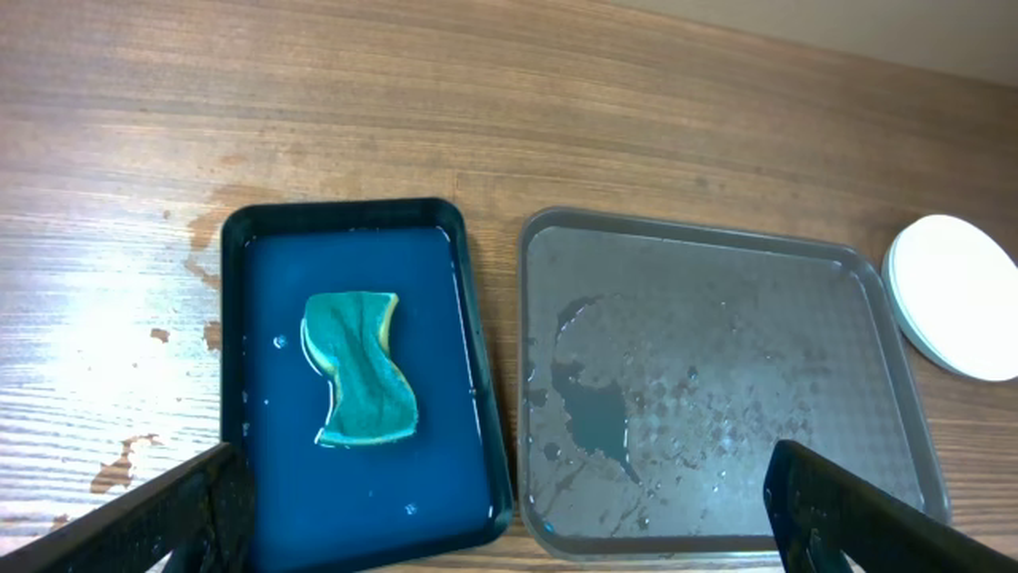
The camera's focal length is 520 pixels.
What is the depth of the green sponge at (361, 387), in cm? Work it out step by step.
Real size ≈ 11.1 cm
Endpoints: (348, 293), (369, 443)
Size in the image = √((369 − 348)² + (443 − 293)²) = 151 px
Depth = focal length × real size / size in the image = 520 × 11.1 / 151 = 38.2 cm
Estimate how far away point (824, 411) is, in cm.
48.9
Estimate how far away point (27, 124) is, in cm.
42.2
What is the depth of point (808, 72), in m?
0.683
